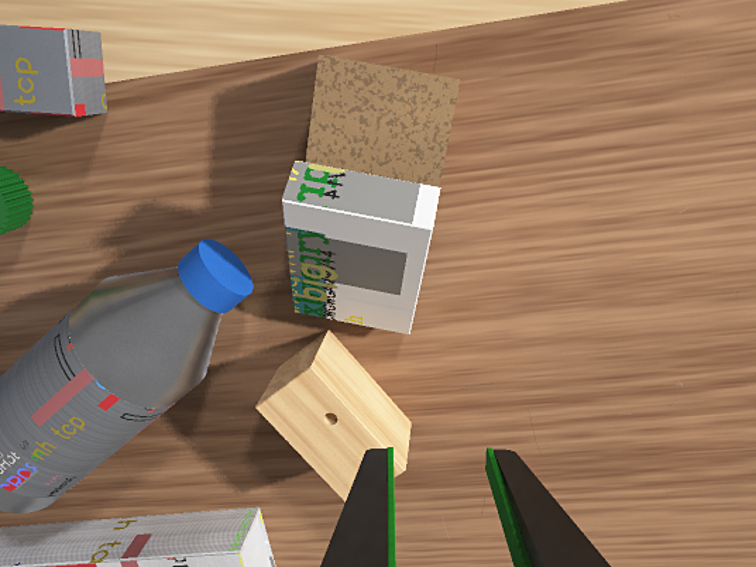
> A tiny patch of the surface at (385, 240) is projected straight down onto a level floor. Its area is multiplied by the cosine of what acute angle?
39 degrees
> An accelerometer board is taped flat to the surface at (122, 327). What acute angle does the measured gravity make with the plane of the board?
54 degrees
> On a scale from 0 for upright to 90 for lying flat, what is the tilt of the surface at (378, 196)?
39 degrees
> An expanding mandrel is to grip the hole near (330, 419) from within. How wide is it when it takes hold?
6 millimetres
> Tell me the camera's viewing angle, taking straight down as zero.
19 degrees
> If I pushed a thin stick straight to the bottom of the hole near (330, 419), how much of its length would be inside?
4 millimetres
